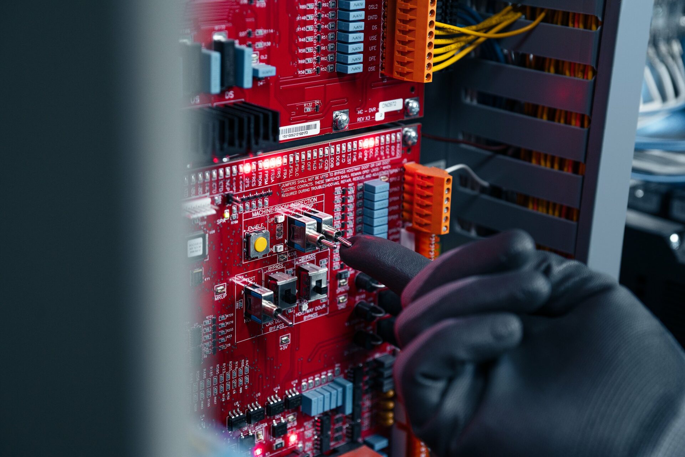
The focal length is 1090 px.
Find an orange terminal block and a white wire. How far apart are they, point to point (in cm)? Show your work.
Orange terminal block: at (427, 198), depth ≈ 50.4 cm
White wire: at (469, 172), depth ≈ 55.6 cm
Offset across the image ≈ 3.0 cm
Depth offset = 55.6 - 50.4 = 5.2 cm
Straight-line distance = sqrt(offset across the image^2 + depth offset^2) = sqrt(3.0^2 + 5.2^2) = 6.0 cm
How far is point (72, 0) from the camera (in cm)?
25.2
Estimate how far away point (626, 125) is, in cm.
51.0
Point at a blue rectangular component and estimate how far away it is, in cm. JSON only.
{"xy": [211, 71], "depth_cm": 41.0}
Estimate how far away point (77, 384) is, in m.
0.26
